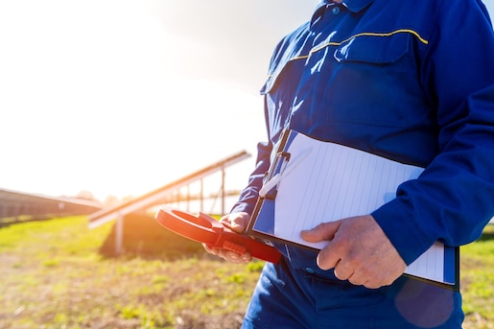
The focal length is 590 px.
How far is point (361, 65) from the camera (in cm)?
96.2
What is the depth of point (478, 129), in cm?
82.7
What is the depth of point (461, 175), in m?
0.80
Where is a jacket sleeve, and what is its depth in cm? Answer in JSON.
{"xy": [460, 135], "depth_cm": 83.8}
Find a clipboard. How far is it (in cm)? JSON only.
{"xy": [336, 197], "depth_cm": 85.0}
